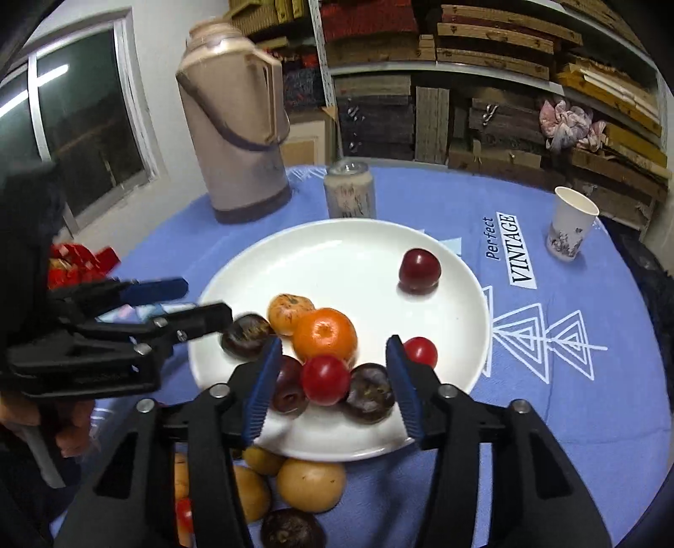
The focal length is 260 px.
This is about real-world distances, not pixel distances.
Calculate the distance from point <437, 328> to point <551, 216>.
About 34.3 cm.
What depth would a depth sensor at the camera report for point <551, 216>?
About 32.0 cm.
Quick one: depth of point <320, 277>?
About 27.7 cm.
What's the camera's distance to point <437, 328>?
About 20.8 cm.
